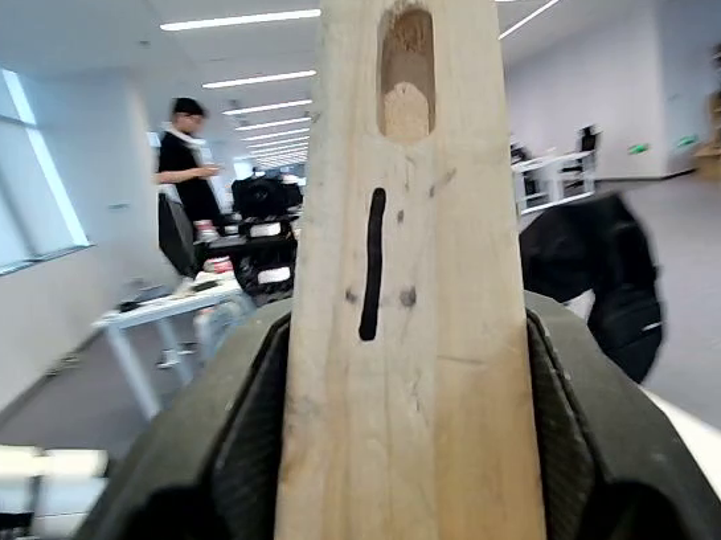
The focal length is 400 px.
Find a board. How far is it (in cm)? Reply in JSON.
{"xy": [412, 463], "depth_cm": 6.7}
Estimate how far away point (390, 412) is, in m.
0.069
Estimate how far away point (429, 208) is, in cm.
7.7
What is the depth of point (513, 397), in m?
0.069
